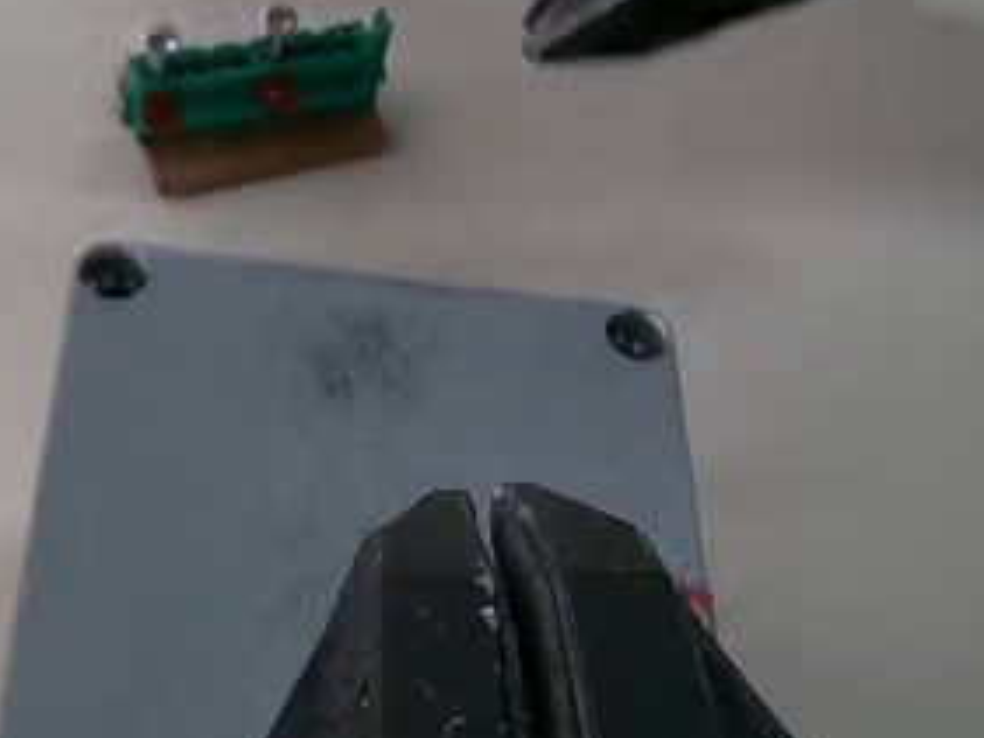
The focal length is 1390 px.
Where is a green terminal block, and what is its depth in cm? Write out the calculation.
Location: (180, 92)
Edges: (123, 91), (385, 48)
Span in pixels = √((385 - 123)² + (91 - 48)²) = 266 px
Actual span ≈ 4.6 cm
Depth = focal length × actual span / span in pixels = 1390 × 4.6 / 266 = 24.0 cm
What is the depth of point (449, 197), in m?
0.25
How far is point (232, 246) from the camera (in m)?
0.24
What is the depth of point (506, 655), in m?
0.07
